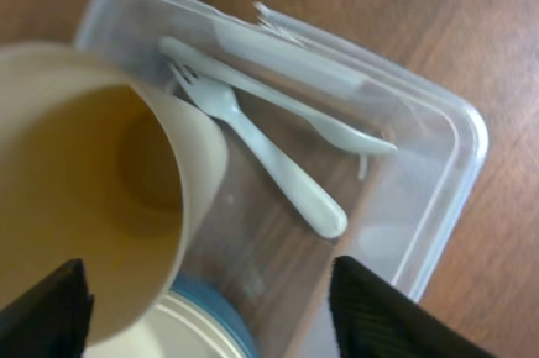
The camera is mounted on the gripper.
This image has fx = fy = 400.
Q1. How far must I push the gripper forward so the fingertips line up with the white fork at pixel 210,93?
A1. 7.2 in.

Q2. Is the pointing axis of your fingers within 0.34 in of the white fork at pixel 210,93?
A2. No.

